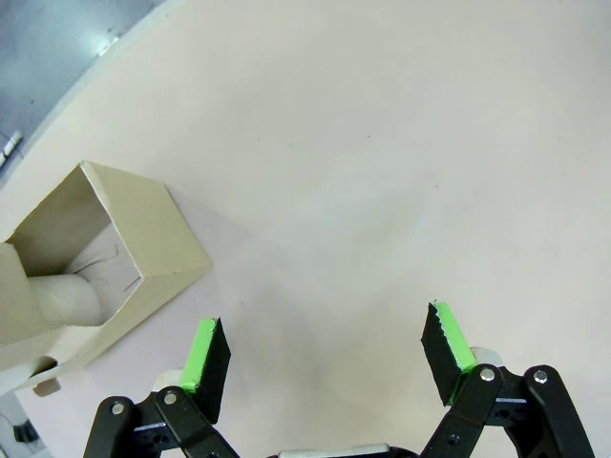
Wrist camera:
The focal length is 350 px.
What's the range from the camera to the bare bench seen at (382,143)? The camera is 23.7 centimetres from the bare bench seen at (382,143).
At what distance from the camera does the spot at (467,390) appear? The camera is 8.4 centimetres from the spot at (467,390).
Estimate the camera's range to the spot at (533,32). Looks like 22.1 centimetres.
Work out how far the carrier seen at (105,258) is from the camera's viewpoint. It's about 26.8 centimetres away.
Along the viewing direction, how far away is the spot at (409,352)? Roughly 22.6 centimetres.
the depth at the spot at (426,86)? Depth: 23.5 centimetres.
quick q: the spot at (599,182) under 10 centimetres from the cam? no
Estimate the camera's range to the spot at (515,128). Maybe 22.2 centimetres.
